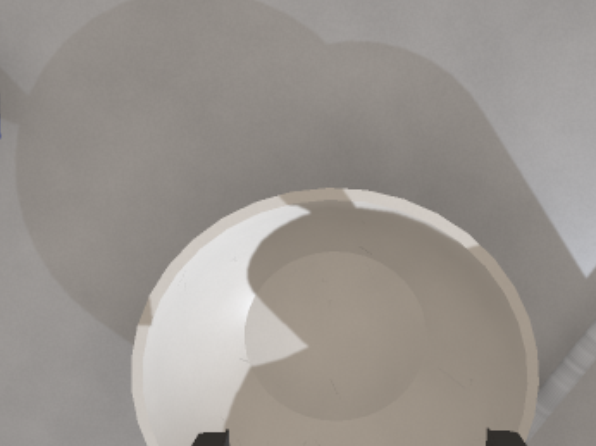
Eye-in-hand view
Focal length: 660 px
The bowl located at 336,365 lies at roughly 20.9 cm from the camera.
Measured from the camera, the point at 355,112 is 19.3 cm away.
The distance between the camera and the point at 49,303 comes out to 21.4 cm.
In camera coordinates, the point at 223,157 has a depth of 19.9 cm.
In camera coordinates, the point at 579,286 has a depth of 20.2 cm.
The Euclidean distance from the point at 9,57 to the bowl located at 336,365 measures 13.4 cm.
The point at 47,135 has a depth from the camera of 20.1 cm.
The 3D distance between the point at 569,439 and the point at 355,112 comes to 12.8 cm.
